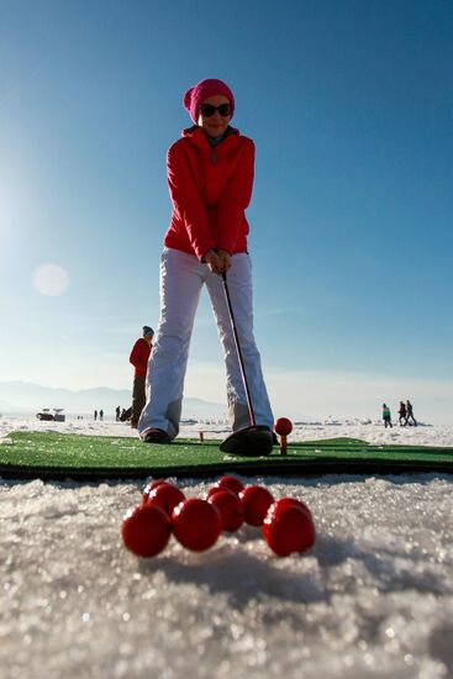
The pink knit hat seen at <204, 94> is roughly 0.7 feet across.
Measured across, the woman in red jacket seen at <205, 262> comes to 1.3 feet.
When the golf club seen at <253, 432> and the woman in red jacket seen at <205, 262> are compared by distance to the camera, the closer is the golf club.
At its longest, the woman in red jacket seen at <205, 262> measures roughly 5.3 feet.
